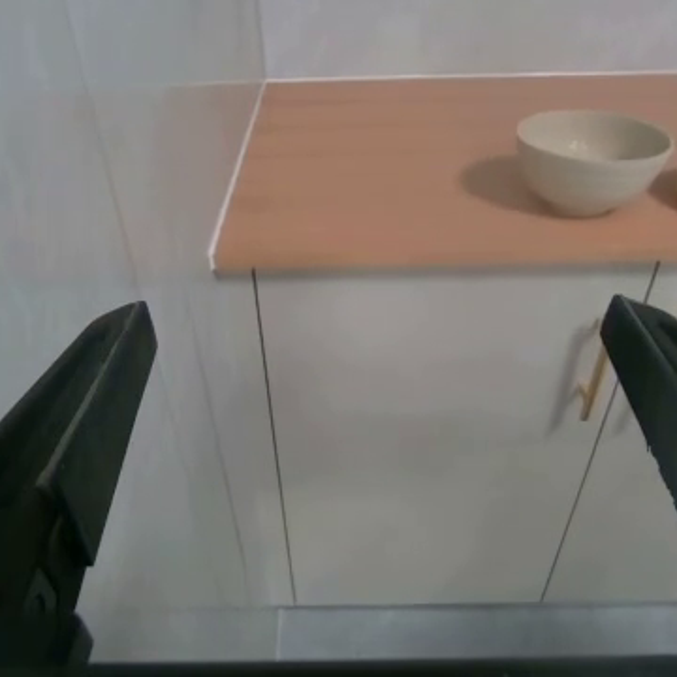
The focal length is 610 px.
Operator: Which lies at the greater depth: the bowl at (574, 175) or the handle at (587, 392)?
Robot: the handle
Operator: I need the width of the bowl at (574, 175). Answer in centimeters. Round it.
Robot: 12 cm
